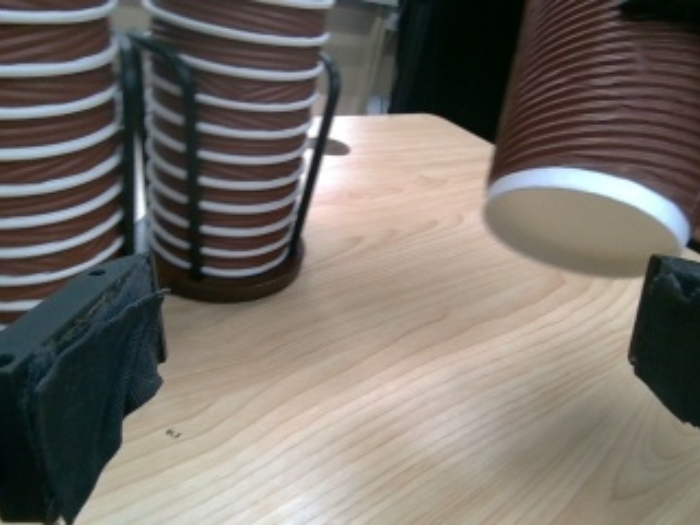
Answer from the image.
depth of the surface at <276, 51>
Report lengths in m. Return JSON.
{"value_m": 0.213}
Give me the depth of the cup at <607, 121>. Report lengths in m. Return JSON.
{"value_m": 0.133}
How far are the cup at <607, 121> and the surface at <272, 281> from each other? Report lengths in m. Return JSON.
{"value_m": 0.195}
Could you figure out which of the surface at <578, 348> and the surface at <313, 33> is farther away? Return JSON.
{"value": "surface at <578, 348>"}
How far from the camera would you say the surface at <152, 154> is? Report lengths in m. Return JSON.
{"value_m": 0.250}
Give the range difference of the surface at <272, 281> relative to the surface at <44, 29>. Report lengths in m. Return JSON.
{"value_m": 0.127}
